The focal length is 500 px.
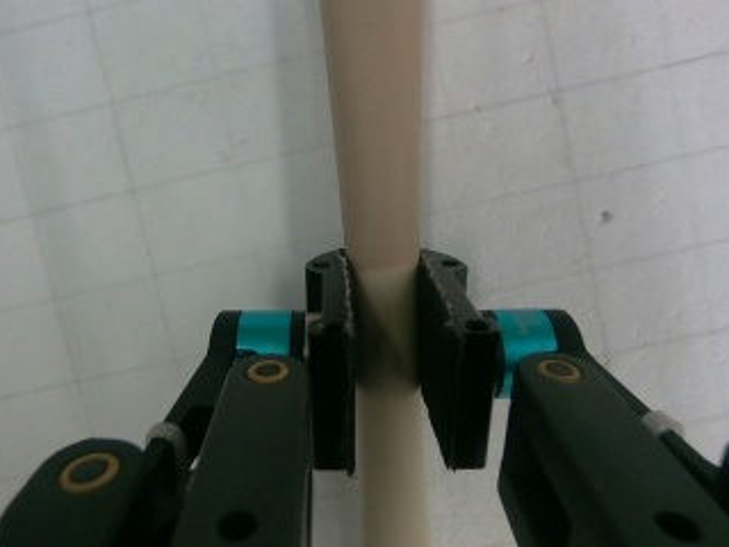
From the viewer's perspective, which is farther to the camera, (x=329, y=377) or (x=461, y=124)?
(x=461, y=124)

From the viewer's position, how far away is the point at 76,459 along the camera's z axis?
53mm

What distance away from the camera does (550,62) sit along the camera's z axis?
0.356 ft

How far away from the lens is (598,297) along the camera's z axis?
0.114 meters

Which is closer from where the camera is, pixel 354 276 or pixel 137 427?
pixel 354 276

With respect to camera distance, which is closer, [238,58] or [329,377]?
[329,377]

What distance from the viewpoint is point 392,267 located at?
8.8cm

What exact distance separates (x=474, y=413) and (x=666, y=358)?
0.215 ft

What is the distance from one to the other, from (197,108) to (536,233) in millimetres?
79

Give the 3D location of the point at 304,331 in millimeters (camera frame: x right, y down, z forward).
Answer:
(-10, 9, 79)

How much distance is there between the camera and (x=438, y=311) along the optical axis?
0.081 metres

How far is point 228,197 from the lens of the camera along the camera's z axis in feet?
0.354

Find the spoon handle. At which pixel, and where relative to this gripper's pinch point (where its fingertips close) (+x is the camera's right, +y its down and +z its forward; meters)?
(372,137), offset (0.000, -0.029, -0.029)

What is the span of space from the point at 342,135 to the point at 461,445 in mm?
54

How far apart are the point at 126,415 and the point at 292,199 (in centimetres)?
6.3

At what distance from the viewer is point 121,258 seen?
4.25 inches

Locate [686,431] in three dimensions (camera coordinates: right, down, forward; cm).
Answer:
(7.3, 3.6, 11.8)

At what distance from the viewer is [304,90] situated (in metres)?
0.106
